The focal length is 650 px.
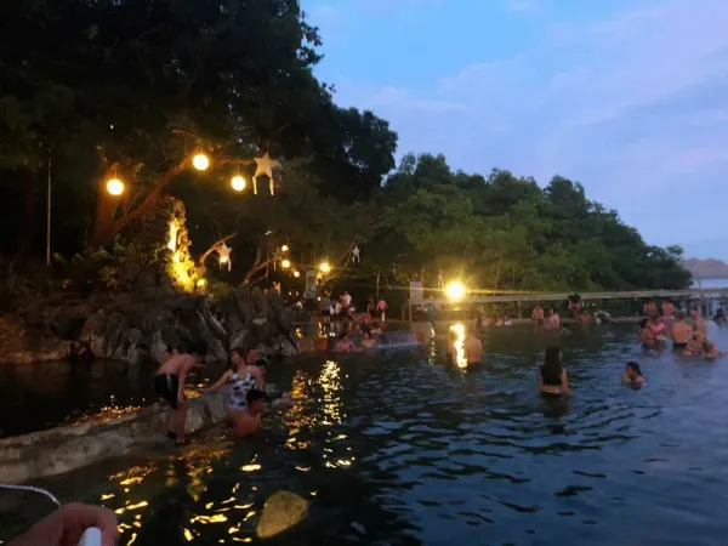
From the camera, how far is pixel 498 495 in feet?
28.5

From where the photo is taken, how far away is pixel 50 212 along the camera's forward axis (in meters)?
27.2

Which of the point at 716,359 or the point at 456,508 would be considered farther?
the point at 716,359

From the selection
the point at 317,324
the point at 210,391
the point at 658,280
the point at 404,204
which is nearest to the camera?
the point at 210,391

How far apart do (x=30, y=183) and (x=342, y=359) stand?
568 inches

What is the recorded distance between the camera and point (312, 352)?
1144 inches

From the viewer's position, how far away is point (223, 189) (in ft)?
112

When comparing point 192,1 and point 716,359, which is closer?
point 192,1

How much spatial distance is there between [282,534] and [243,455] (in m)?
3.69

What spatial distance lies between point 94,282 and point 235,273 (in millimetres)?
20479

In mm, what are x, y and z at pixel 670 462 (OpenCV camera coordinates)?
(4763, 2952, 10125)

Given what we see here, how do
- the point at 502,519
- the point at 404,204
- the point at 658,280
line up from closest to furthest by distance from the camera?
the point at 502,519, the point at 404,204, the point at 658,280

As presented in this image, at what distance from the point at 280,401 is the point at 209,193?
2258 cm

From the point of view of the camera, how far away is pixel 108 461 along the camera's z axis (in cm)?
1050

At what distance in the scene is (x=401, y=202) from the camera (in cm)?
5728

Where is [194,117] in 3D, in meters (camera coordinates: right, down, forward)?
(-4.64, -4.27, 17.84)

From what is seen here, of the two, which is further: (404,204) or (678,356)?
(404,204)

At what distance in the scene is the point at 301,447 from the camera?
11422 mm

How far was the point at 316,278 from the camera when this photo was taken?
4903cm

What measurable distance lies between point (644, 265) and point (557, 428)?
72126mm

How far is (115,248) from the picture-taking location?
1070 inches

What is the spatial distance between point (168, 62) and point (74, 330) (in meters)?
13.7

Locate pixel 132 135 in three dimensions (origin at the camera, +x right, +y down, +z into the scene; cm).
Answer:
(-663, -395, 1869)
